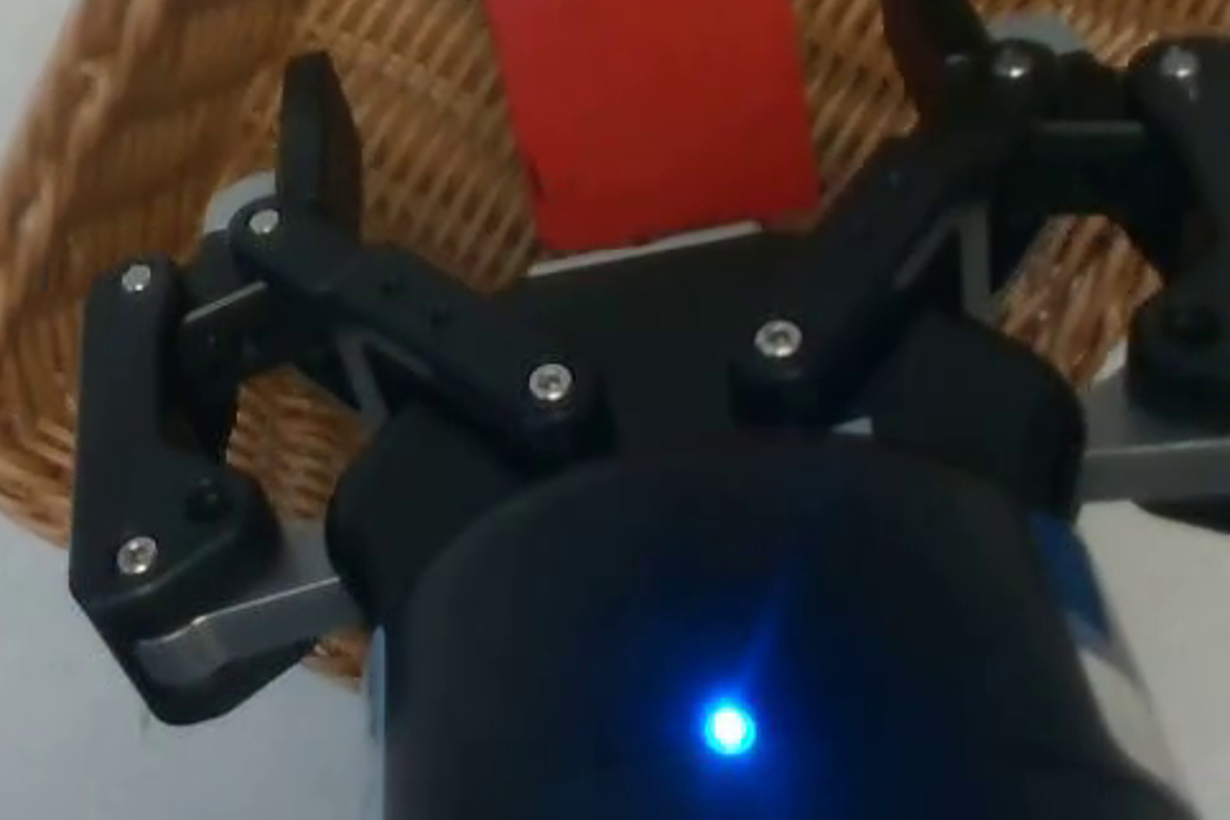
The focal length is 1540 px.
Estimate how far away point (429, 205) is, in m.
0.33
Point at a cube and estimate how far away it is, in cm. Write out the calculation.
Position in the image: (650, 57)
Endpoints: (508, 96), (798, 37)
Span in the image = sqrt((798 - 508)**2 + (96 - 37)**2) = 296 px
Physical span ~ 4.9 cm
Depth = focal length * physical span / span in the image = 1540 * 4.9 / 296 = 25.5 cm
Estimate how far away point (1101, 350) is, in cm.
28.7
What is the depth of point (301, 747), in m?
0.41
